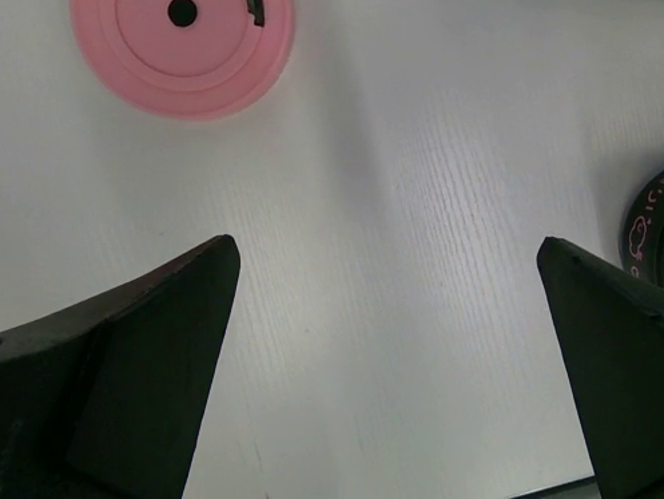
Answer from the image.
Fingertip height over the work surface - 18.2 cm.
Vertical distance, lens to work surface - 32.8 cm.
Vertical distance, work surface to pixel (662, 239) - 4.7 cm.
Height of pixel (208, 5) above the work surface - 1.6 cm.
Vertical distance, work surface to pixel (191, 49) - 1.6 cm.
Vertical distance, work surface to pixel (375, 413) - 0.0 cm.
